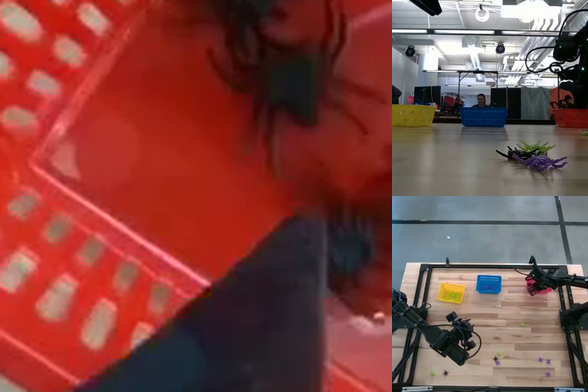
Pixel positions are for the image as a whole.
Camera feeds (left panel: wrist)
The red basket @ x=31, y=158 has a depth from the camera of 16 centimeters.
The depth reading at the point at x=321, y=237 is 10 centimeters.
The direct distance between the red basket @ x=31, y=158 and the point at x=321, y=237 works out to 8 centimeters.
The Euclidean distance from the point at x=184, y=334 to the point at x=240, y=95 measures 9 centimeters.
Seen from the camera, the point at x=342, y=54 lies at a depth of 16 centimeters.
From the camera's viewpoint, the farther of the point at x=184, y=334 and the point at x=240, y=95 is the point at x=240, y=95.
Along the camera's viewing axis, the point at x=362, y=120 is 16 centimeters out.
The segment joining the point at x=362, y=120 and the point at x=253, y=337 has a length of 10 centimeters.
